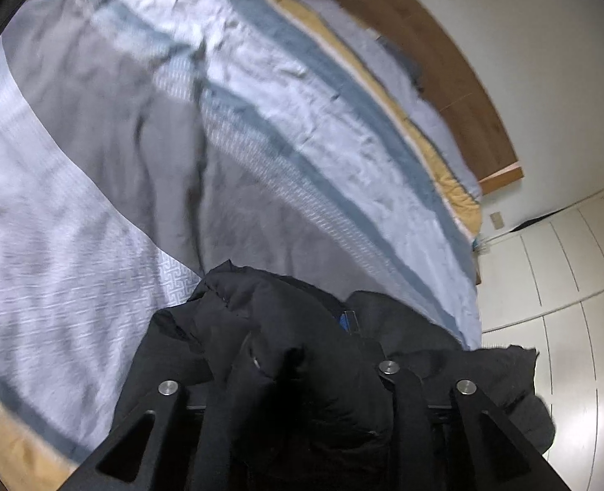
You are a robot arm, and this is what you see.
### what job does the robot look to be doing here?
handling a black garment, maybe folding it

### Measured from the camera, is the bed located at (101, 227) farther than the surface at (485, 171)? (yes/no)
No.

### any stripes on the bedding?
yes, it's striped

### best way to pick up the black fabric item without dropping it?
pinch a thick fold and lift slowly

